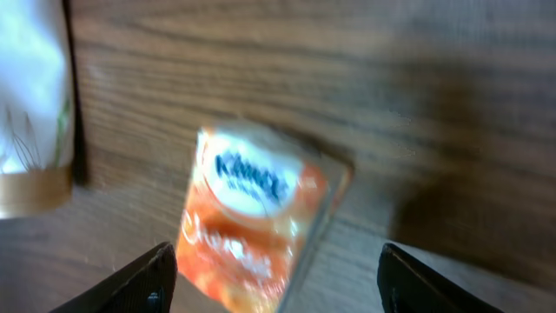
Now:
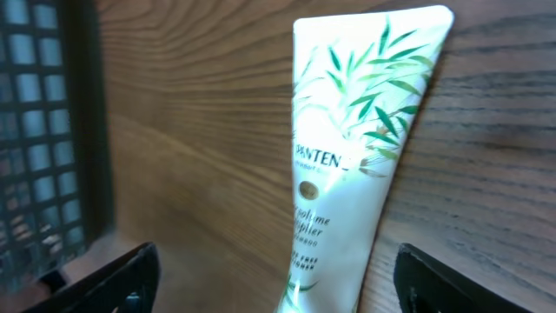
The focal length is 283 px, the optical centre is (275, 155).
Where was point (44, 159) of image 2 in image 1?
out of view
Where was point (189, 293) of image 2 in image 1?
out of view
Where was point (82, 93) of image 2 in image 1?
out of view
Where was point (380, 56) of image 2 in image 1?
out of view
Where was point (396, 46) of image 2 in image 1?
out of view
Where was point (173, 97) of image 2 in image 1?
out of view
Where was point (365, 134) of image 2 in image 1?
out of view
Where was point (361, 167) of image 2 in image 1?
out of view
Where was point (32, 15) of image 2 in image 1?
out of view
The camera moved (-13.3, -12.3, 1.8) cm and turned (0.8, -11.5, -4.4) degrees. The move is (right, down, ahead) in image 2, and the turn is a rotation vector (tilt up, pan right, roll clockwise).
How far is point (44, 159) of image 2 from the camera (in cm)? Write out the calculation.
In image 1: out of view, so can't triangulate
Depth ≈ 30.3 cm
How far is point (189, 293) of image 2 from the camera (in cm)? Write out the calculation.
In image 1: out of view, so can't triangulate
Depth ≈ 30.0 cm
